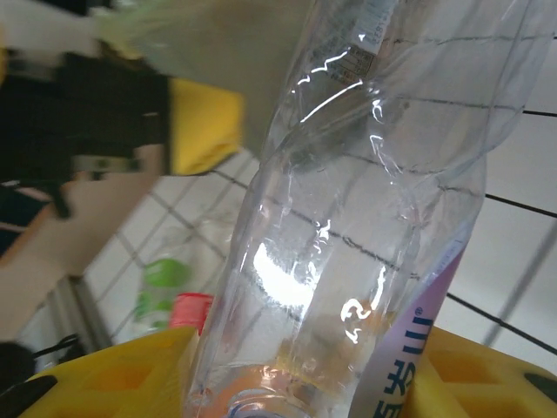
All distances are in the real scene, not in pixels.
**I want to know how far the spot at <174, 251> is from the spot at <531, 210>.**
~402 millimetres

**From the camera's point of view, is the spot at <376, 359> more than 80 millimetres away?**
No

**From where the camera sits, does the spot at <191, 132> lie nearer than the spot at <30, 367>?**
Yes

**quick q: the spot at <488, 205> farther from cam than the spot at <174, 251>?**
No

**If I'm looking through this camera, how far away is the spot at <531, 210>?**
~290 millimetres

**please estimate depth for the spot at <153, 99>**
~199 millimetres

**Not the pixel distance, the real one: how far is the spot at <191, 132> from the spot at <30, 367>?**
~408 millimetres

